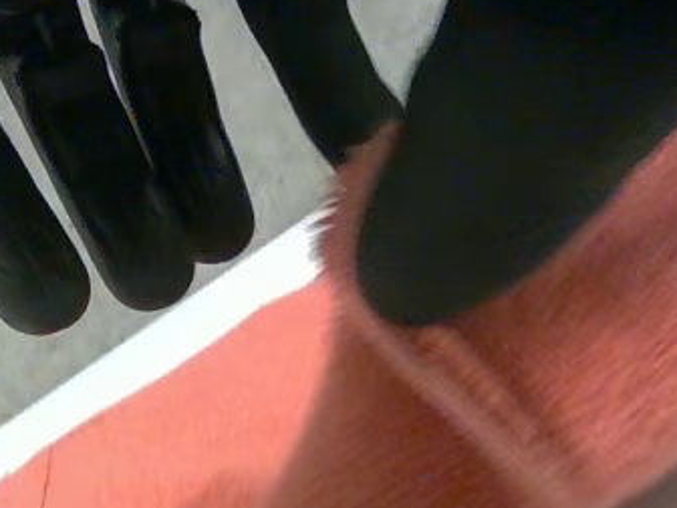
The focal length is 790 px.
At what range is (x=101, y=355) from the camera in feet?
1.949

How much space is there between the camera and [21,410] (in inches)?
22.54

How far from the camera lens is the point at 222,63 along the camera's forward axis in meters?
0.621

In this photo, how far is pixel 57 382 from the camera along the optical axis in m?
0.582

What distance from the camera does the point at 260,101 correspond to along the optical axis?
63.3cm

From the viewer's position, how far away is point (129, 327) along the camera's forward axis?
60.3 cm

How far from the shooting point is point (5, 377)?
56.7 centimetres

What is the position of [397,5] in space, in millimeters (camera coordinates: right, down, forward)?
(46, -203, 674)

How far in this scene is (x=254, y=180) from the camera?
0.635 meters

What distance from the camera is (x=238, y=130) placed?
0.628 meters
